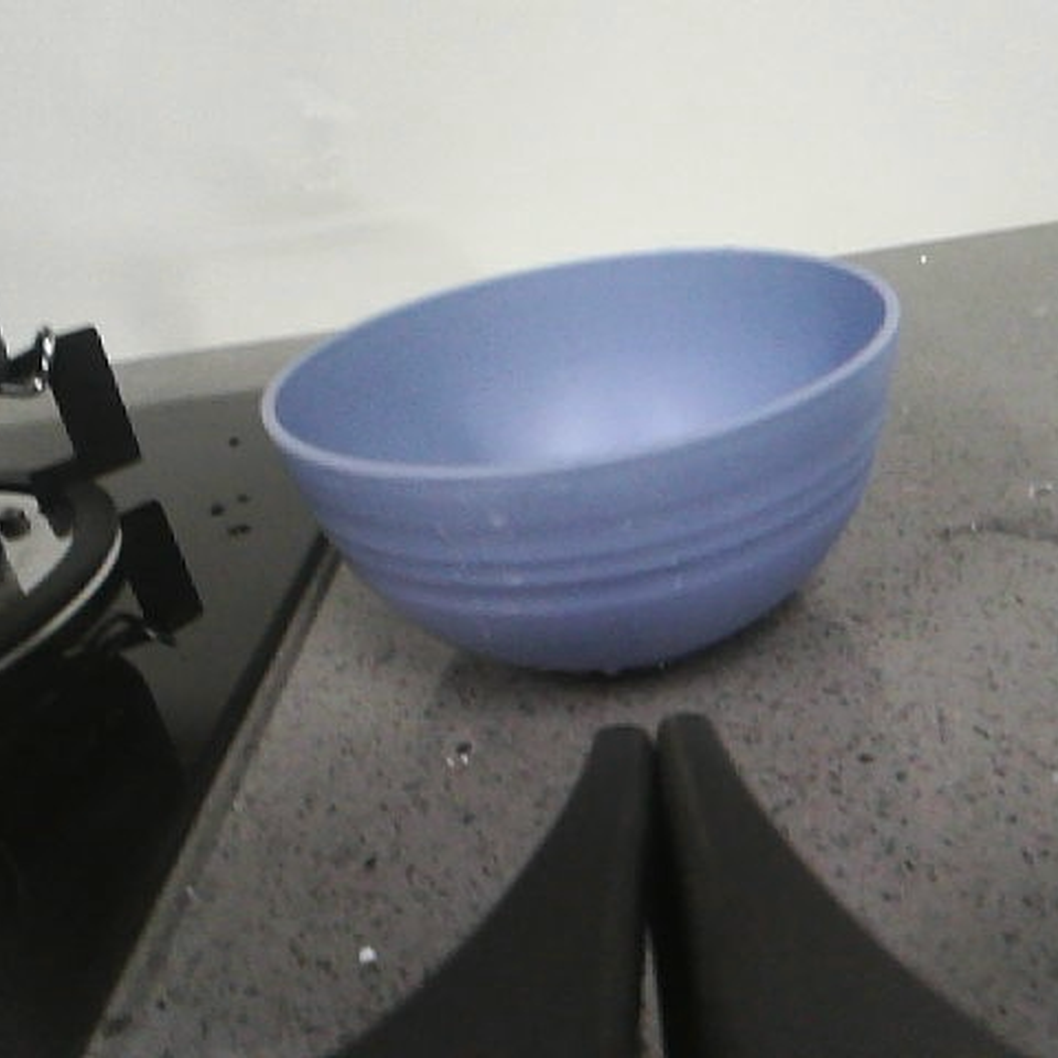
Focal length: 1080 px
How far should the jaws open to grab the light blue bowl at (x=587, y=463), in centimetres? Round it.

I'd estimate 12 cm.

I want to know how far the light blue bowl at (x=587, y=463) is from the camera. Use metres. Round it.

I'd estimate 0.20 m.

